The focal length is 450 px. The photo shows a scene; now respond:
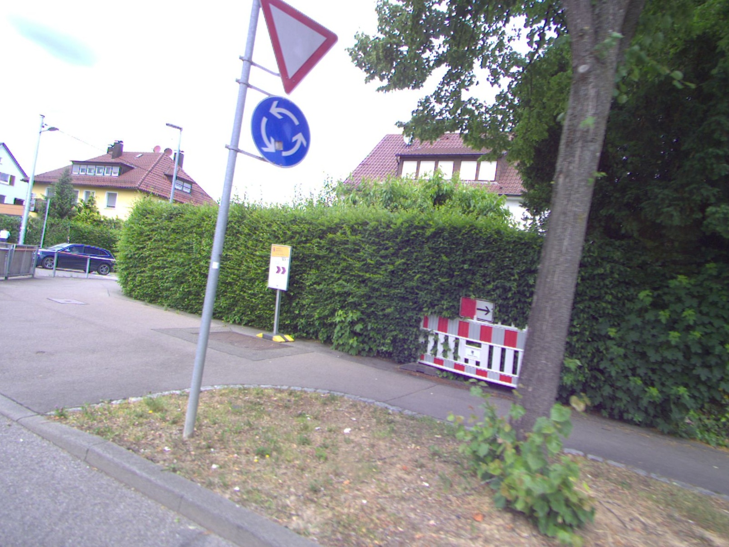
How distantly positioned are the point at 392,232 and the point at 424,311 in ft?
4.85

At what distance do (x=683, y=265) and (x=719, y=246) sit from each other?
0.88m

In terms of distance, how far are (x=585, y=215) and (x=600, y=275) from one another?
3.68m

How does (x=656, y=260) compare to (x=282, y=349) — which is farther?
(x=282, y=349)

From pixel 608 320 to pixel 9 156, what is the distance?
75029 millimetres

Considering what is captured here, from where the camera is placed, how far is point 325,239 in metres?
8.92

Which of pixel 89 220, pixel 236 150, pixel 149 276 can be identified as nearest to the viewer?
pixel 236 150

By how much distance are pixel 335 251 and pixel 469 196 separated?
13.6ft

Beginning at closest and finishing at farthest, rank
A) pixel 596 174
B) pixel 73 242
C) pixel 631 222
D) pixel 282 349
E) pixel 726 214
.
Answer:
pixel 596 174 < pixel 726 214 < pixel 631 222 < pixel 282 349 < pixel 73 242

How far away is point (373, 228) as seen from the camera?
26.8 ft

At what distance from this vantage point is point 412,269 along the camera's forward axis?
7743 mm

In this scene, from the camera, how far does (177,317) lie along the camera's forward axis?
10.4 meters

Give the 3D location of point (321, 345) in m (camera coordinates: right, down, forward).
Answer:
(-0.86, 1.38, 8.99)

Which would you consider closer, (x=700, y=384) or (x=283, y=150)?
(x=283, y=150)

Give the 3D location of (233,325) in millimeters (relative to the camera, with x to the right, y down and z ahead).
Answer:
(-2870, 1116, 10052)

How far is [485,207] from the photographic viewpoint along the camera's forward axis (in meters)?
11.2

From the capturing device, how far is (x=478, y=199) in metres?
11.5

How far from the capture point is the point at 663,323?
567 cm

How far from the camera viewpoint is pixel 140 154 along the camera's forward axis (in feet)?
157

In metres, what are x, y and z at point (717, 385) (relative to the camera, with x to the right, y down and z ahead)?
(4.56, 1.40, 5.54)

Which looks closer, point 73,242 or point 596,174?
point 596,174

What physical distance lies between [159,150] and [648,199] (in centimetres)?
5065

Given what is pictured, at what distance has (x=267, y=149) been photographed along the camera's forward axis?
3.94 metres
